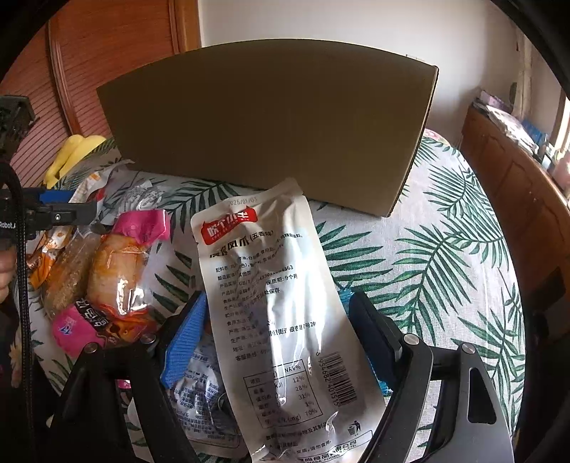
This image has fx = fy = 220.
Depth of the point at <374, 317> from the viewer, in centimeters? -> 8.3 cm
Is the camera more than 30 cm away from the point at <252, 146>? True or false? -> false
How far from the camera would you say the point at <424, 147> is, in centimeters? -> 25.5 cm
